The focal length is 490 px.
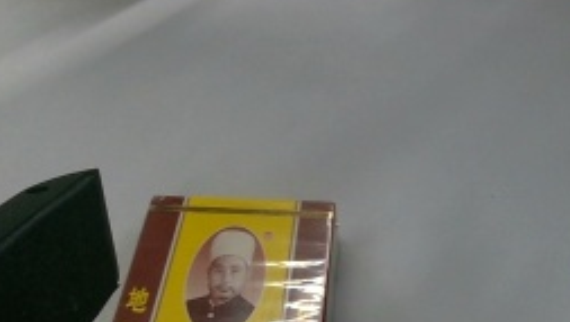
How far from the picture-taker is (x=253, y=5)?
25.4cm

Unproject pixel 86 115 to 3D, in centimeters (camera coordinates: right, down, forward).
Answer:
(-8.5, -1.9, 22.0)

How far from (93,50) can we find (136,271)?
14.5 centimetres

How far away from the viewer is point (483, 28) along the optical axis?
0.733 ft

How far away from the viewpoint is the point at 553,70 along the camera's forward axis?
0.202m

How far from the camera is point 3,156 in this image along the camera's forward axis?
0.696ft

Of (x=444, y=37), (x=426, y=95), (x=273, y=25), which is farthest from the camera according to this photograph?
(x=273, y=25)

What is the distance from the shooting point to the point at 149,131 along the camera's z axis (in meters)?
0.210

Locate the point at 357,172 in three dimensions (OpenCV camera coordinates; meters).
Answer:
(0.027, 0.004, 0.183)

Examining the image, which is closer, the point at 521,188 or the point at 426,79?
the point at 521,188

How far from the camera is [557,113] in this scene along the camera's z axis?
18.8 cm

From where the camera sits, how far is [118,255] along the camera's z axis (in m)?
0.174

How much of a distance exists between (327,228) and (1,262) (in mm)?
91

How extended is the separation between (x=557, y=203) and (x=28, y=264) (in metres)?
0.161

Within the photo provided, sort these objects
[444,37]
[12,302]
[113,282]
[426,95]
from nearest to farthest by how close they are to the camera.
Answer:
[12,302], [113,282], [426,95], [444,37]

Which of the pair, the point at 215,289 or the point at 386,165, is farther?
the point at 386,165

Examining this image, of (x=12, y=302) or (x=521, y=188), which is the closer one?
(x=12, y=302)

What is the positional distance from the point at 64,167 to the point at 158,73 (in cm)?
6.0

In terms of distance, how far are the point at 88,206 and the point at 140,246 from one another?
0.063 meters

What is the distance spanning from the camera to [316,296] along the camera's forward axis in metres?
0.130

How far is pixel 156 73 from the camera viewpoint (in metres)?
0.232

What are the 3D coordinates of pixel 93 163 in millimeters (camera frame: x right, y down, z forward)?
(-76, 1, 203)
